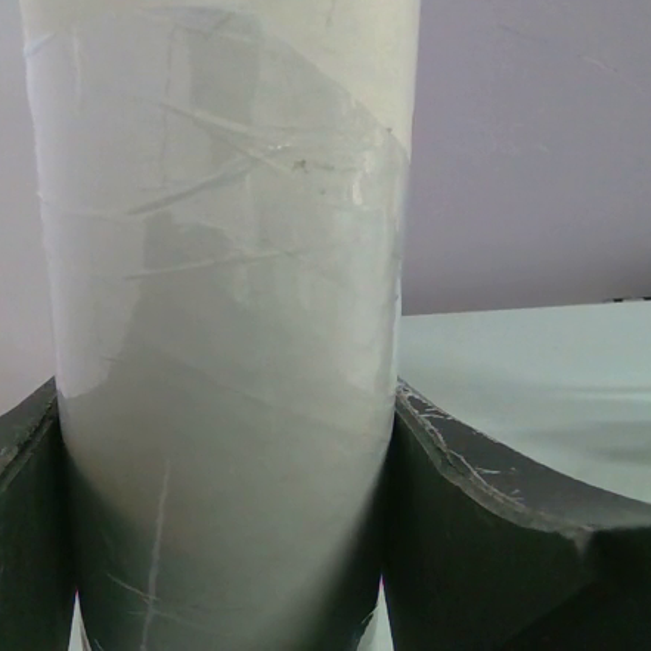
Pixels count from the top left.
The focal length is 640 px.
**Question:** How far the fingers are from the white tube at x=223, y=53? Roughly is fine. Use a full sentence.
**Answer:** The distance from the fingertips to the white tube at x=223, y=53 is 9 cm.

